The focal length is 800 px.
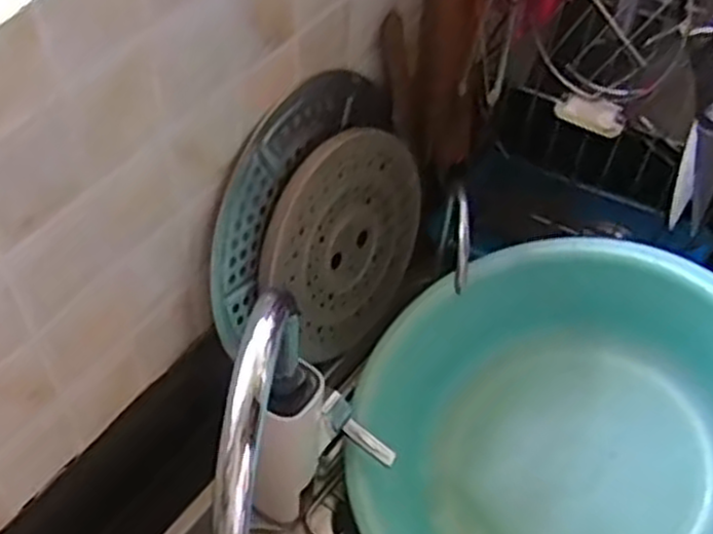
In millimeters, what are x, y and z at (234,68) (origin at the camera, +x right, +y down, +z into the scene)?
(-91, -144, 605)

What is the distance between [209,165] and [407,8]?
0.273 m

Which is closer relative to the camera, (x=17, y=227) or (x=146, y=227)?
(x=17, y=227)

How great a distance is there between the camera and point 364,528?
722mm

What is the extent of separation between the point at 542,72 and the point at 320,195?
8.94 inches

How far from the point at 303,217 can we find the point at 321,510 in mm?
288

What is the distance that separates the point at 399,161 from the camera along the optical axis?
0.797m

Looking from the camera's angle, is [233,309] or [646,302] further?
[646,302]

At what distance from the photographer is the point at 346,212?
767 millimetres

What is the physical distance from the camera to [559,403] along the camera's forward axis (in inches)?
32.21

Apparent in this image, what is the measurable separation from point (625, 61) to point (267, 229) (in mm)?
323

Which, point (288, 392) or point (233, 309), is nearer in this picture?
point (288, 392)

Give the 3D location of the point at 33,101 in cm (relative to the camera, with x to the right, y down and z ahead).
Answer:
(-18.2, -9.3, 44.8)

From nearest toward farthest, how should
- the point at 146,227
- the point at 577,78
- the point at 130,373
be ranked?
the point at 146,227 < the point at 130,373 < the point at 577,78

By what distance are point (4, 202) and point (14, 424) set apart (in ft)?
0.586

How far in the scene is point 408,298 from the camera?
2.955 ft

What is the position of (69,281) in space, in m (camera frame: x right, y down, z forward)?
(-0.197, 0.010, 0.535)

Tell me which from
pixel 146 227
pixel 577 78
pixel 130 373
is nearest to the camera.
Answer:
pixel 146 227

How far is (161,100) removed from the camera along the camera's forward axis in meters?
0.543

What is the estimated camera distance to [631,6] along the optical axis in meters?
0.699

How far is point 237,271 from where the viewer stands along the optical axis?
26.62 inches

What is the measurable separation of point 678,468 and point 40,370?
23.10 inches

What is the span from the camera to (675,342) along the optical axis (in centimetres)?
76.7
